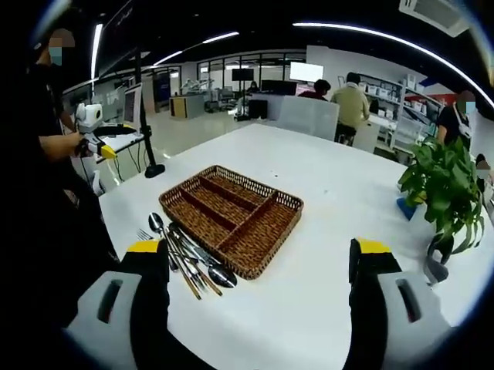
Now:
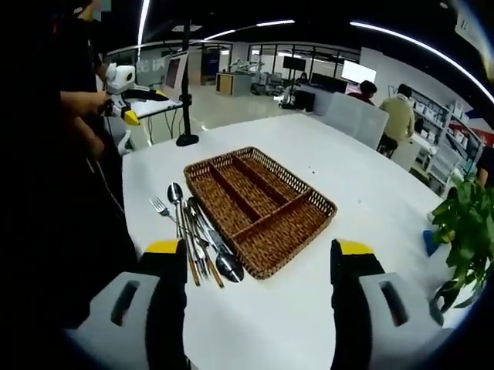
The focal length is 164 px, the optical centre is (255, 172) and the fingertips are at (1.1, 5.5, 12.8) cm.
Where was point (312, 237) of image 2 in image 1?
[286, 232]
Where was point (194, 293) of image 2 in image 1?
[198, 306]
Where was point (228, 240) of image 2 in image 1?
[213, 251]
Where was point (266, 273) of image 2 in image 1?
[254, 272]
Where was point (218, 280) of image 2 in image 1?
[216, 289]
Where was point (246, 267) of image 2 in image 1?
[236, 271]
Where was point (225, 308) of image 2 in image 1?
[226, 315]
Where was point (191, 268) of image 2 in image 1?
[188, 285]
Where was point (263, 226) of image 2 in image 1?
[241, 233]
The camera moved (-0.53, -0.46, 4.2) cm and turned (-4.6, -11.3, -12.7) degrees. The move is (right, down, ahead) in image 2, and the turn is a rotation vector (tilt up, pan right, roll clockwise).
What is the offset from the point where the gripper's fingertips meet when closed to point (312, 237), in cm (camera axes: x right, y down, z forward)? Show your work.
Match in image 1: (286, 232)
Lens distortion: small
With the camera's turn undone = (286, 232) rotated by (4.6, 11.3, 12.7) degrees = (306, 229)
Shift in y = 229 - 237 = -8 px, too small to triangulate
Depth ~ 30.6 cm
Right of the camera ~ 11.8 cm
Down from the camera ~ 13.7 cm
From the fingertips = (right, down, depth) - fingertips = (11.8, 13.7, 30.6) - (1.1, 5.5, 12.8) = (10.7, 8.2, 17.8) cm
Between the fingers? no
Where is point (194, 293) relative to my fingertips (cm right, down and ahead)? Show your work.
Match in image 1: (198, 306)
Lens distortion: too large to triangulate
Depth ~ 21.4 cm
Right of the camera ~ -10.7 cm
Down from the camera ~ 21.5 cm
From the fingertips = (right, down, depth) - fingertips = (-10.7, 21.5, 21.4) - (1.1, 5.5, 12.8) = (-11.8, 16.0, 8.6) cm
Between the fingers? no
